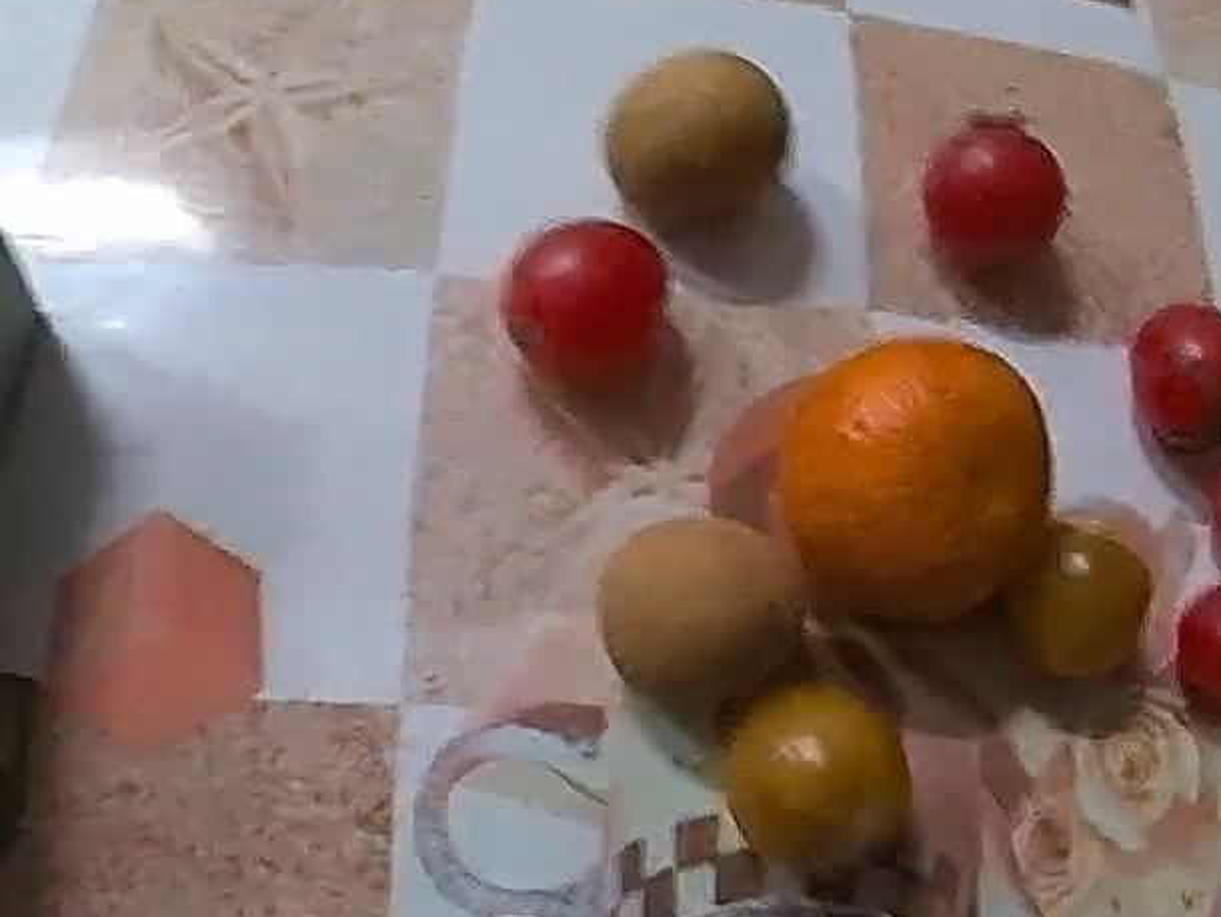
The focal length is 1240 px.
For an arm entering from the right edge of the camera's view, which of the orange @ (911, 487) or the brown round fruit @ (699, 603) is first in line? The orange
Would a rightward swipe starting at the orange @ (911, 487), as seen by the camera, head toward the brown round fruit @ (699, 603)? No
